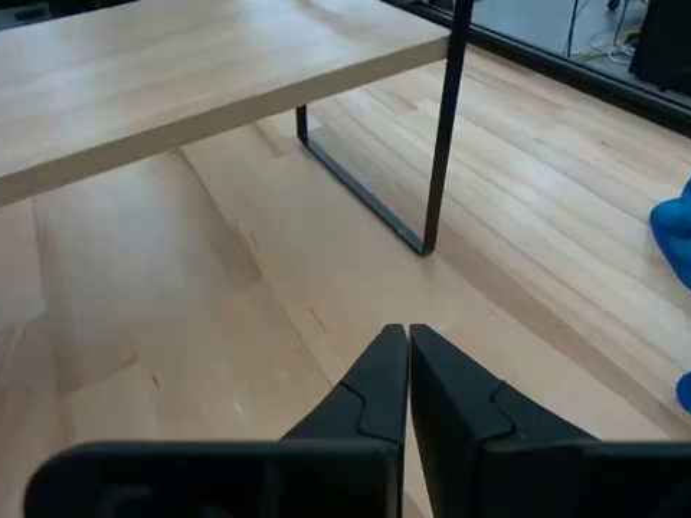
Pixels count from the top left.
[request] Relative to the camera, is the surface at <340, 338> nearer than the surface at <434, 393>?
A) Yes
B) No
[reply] B
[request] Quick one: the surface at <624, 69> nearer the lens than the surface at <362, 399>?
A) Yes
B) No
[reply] B
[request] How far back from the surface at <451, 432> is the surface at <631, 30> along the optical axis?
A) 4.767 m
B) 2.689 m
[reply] B
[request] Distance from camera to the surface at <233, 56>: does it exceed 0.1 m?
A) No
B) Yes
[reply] B
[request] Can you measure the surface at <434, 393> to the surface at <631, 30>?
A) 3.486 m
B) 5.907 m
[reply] A
